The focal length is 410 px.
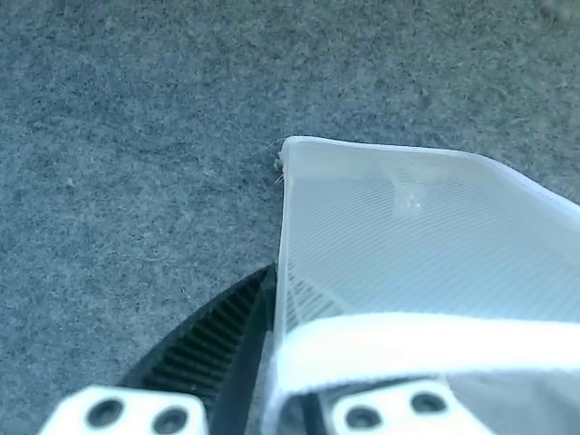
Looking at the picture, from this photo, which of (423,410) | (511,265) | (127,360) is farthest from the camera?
(127,360)

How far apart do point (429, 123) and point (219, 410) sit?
0.765 feet

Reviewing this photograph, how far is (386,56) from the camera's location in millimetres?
268

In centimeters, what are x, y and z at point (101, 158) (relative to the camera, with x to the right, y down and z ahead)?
(-11.9, -3.7, 26.1)

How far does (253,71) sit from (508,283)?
19.4cm

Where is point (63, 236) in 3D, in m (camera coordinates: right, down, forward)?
(-0.142, 0.013, 0.258)

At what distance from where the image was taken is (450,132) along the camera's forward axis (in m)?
0.266

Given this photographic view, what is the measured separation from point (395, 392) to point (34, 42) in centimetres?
30.3

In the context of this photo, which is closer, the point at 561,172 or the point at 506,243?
the point at 506,243

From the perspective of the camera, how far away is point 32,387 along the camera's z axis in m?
0.253

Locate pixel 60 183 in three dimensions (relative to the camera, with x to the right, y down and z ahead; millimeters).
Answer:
(-145, -21, 260)

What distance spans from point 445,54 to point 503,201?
0.102 meters

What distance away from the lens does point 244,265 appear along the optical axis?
25.7 cm

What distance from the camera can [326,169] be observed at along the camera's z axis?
25.2 centimetres

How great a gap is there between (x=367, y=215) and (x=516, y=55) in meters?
0.149

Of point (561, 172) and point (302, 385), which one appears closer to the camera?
point (302, 385)

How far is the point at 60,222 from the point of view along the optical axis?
0.848 feet

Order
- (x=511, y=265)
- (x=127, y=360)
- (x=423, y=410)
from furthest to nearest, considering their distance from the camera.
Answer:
(x=127, y=360), (x=511, y=265), (x=423, y=410)

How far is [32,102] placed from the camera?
263 millimetres

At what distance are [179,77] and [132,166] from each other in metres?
0.064

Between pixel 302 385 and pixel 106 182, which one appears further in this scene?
pixel 106 182

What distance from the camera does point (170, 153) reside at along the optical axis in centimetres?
26.1

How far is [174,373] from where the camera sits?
0.287ft
